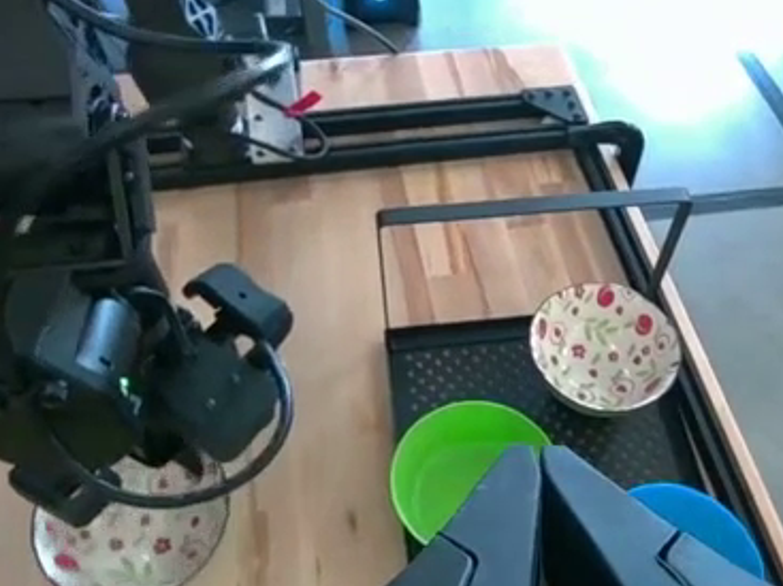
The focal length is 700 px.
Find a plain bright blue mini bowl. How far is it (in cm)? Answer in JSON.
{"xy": [683, 506], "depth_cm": 48.9}
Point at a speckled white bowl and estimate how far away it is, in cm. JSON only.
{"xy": [602, 337], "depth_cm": 58.0}
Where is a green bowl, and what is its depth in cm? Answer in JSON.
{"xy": [451, 446], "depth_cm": 53.3}
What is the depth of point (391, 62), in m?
0.811
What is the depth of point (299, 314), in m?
0.610
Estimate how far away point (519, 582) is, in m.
0.065
